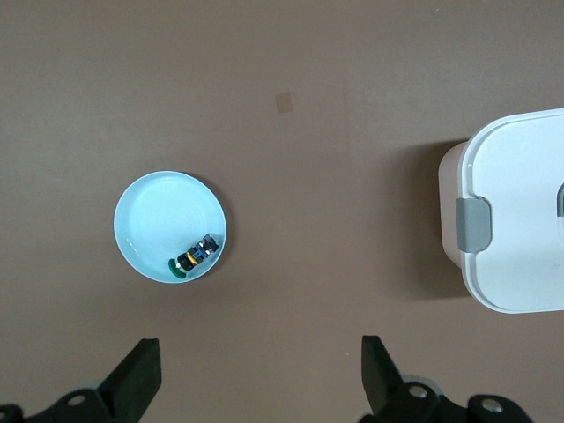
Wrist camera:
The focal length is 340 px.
Question: how much deeper in the frame is the surface at (47, 244) than the surface at (543, 56)
Answer in cm. Format: JSON
Answer: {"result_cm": 7.7}

Question: Camera distance of the surface at (144, 146)? Answer in cm. Format: JSON
Answer: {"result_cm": 55.2}

Question: Give me the depth of the surface at (441, 30). Answer in cm. Format: JSON
Answer: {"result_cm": 50.6}

Question: farther from camera: the surface at (472, 155) than the surface at (96, 269)? Format: JSON
Answer: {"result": false}

Question: what is distance of the surface at (434, 247) to the camera
Answer in cm. Format: JSON
Answer: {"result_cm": 55.3}

